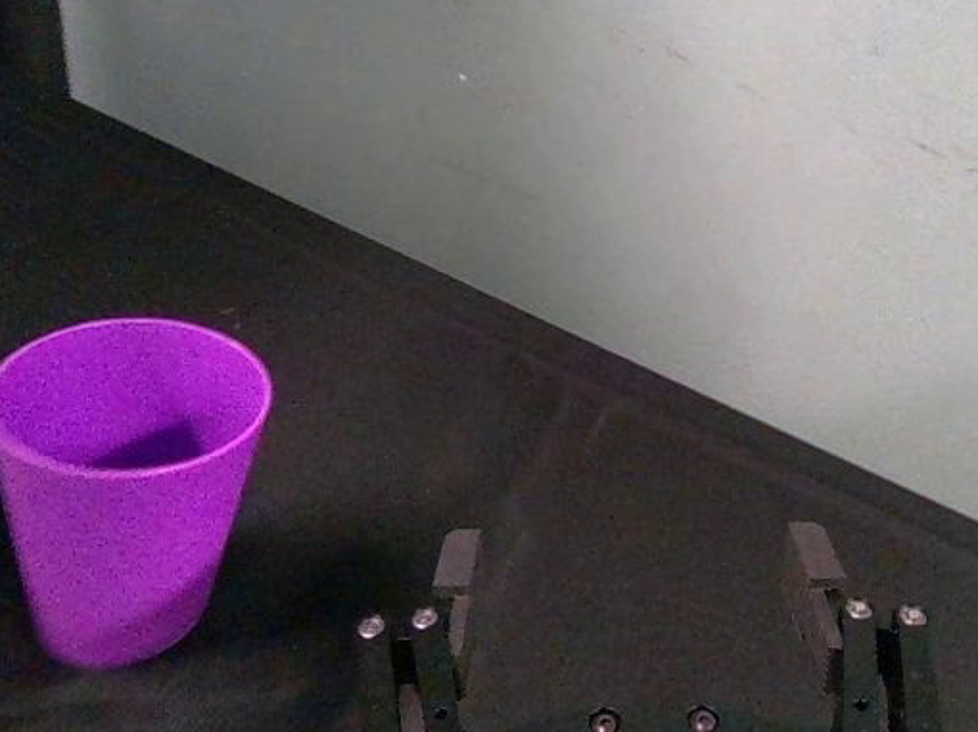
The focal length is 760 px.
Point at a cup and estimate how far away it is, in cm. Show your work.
Pixel: (125, 424)
Endpoints: (105, 320), (183, 632)
Size in the image = √((183 - 105)² + (632 - 320)²) = 322 px
Real size ≈ 9.6 cm
Depth = focal length × real size / size in the image = 760 × 9.6 / 322 = 22.7 cm
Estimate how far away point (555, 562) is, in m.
0.301
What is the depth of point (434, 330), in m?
0.409
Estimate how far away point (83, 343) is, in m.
0.208
